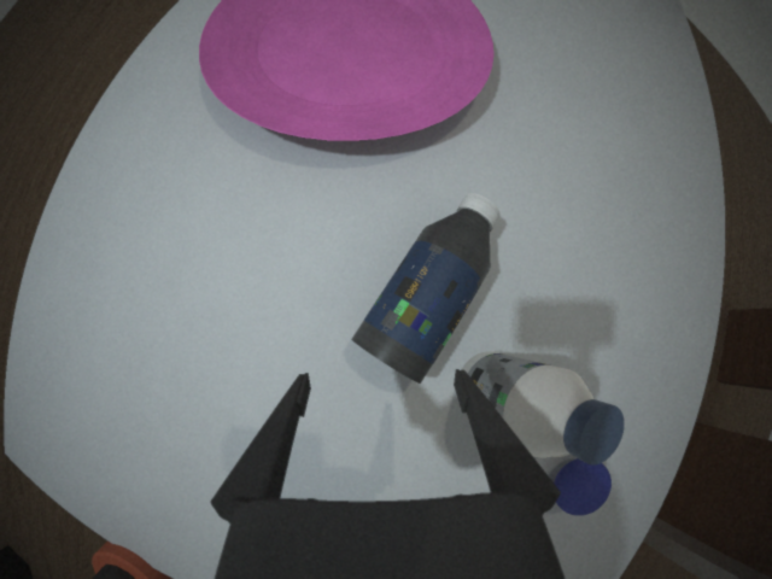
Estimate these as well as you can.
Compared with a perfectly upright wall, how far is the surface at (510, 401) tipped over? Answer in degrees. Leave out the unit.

0

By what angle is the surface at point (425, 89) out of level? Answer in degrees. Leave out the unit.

26

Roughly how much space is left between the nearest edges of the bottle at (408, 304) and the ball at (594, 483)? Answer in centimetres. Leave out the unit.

16.9

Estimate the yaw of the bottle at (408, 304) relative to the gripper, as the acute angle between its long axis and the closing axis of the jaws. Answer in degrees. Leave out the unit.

55

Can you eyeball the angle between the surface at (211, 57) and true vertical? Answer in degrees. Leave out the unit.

59

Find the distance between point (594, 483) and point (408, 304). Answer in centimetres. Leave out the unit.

22.5

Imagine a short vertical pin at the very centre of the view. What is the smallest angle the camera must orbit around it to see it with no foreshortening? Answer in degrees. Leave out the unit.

82

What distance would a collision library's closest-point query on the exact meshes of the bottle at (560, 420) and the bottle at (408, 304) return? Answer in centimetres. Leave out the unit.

3.2

